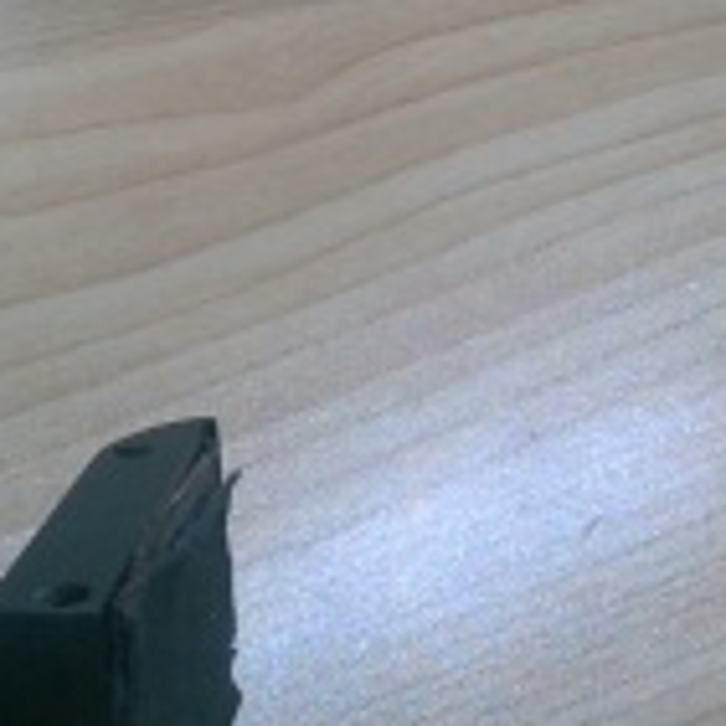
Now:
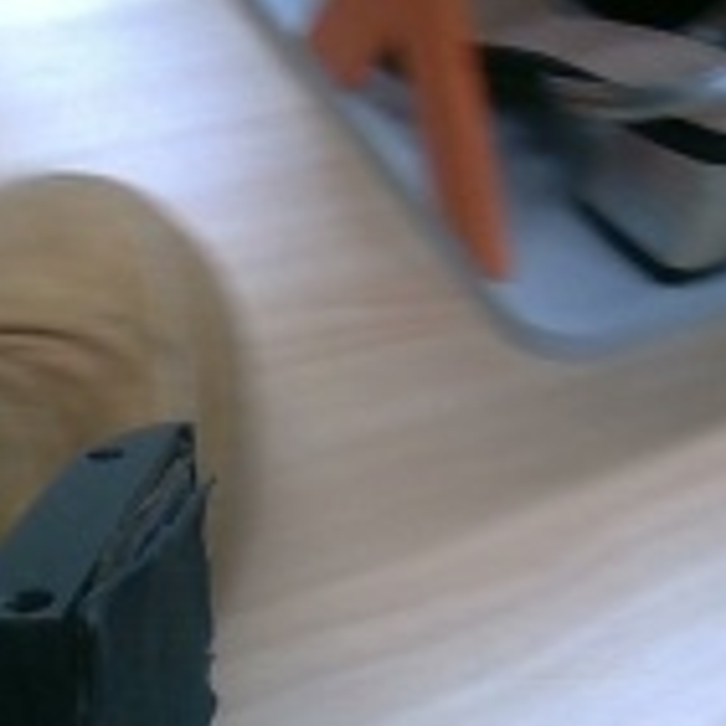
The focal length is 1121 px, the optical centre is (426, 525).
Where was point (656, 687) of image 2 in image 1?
[456, 308]
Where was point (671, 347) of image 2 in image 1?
out of view
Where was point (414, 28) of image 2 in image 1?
out of view
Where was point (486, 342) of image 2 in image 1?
out of view
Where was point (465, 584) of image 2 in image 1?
[126, 117]
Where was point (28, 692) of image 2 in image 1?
on the gripper
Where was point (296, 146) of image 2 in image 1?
out of view
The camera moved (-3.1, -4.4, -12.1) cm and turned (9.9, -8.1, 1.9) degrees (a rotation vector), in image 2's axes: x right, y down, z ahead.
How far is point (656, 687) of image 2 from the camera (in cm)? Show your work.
Match in image 1: (456, 308)
Lens distortion: small
Without the rotation = (456, 308) rotated by (-9.9, 8.1, -1.9) degrees = (611, 500)
Parallax in y = 500 - 687 = -187 px
Pixels from centre = 500 - 525 = -25 px
Depth = (focal length · move down - pixels from centre · move ahead) / parallax = (1121 · (-4.4) - (-25) · (-12.1)) / (-187) = (-4932.4 - 302.5) / (-187) = -5234.9 / (-187) = 28.0 cm
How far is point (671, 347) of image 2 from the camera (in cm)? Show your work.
Match in image 1: out of view, so can't triangulate
Estimated depth ≈ 35.3 cm
